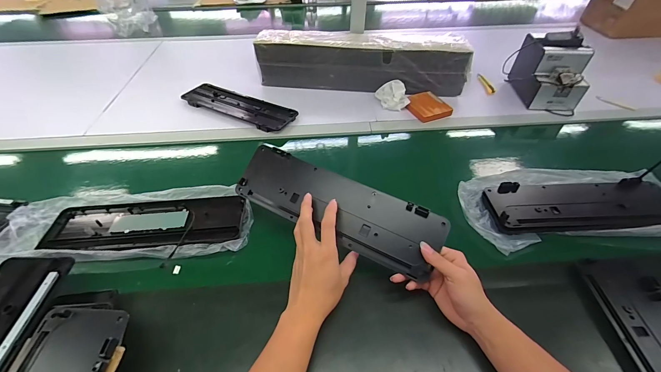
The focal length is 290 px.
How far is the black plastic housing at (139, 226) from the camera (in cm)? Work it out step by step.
Endpoints: (46, 233), (244, 217)
Physical size ≈ 38.2 cm
Apparent size = √((244 - 46)² + (233 - 217)²) = 199 px
Depth = focal length × physical size / apparent size = 290 × 38.2 / 199 = 55.7 cm
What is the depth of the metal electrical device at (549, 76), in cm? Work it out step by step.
Endpoints: (563, 30), (563, 115)
Physical size ≈ 23.8 cm
Apparent size = 115 - 30 = 85 px
Depth = focal length × physical size / apparent size = 290 × 23.8 / 85 = 81.2 cm
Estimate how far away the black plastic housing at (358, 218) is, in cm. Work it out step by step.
Endpoints: (249, 162), (440, 249)
Physical size ≈ 34.9 cm
Apparent size = √((440 - 249)² + (249 - 162)²) = 210 px
Depth = focal length × physical size / apparent size = 290 × 34.9 / 210 = 48.2 cm
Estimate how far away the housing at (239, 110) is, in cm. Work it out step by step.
Endpoints: (186, 92), (288, 123)
Physical size ≈ 30.7 cm
Apparent size = √((288 - 186)² + (123 - 92)²) = 107 px
Depth = focal length × physical size / apparent size = 290 × 30.7 / 107 = 83.2 cm
